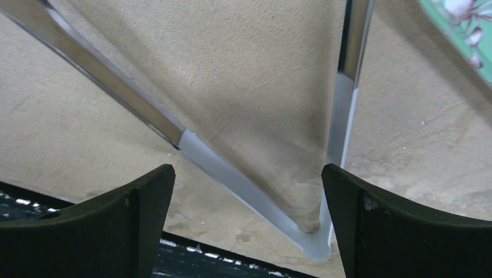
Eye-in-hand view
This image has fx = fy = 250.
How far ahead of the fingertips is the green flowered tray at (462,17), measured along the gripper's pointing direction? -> 40 millimeters
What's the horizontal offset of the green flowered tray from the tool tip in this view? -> 103 millimeters to the right
